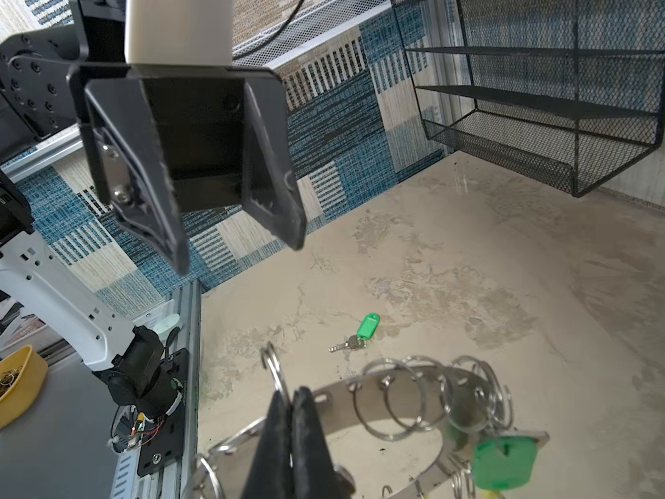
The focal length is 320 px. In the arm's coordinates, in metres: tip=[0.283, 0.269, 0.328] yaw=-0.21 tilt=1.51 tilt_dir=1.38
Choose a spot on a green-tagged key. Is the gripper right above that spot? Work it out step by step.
Green-tagged key: pixel (369, 324)
Going straight down, the gripper lands: below the picture
Error right in the picture: about 0.012 m
Error up in the picture: about 0.296 m
Picture right, in the arm's axes = (cos(yaw), sin(yaw)) = (cos(-0.21), sin(-0.21)) = (0.978, -0.208)
Picture up, in the arm's axes = (-sin(yaw), cos(yaw)) = (0.208, 0.978)
Move = error right * picture right + error up * picture up = 0.012 * (0.978, -0.208) + 0.296 * (0.208, 0.978) = (0.073, 0.287) m
New position = tip + move = (0.283, 0.269) + (0.073, 0.287) = (0.356, 0.556) m
Length of the move = sqrt(0.073^2 + 0.287^2) = 0.296 m
Lined up (within 0.02 m)? 0.296 >= 0.02, so no
